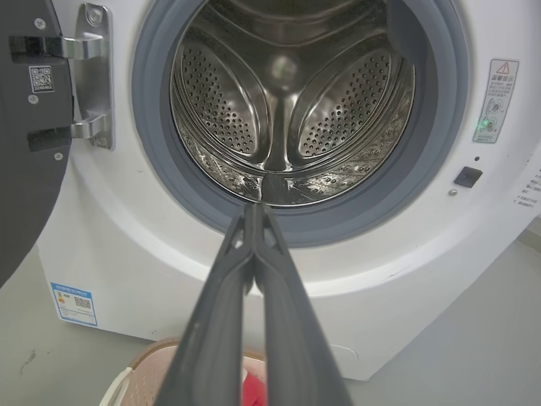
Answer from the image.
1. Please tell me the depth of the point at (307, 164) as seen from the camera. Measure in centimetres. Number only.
74.5
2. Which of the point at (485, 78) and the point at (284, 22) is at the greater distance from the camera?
point at (284, 22)
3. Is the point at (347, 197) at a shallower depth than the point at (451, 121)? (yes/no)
No.
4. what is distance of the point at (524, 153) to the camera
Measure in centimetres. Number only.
28.8
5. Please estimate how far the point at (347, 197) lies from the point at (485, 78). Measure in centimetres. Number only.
20.7
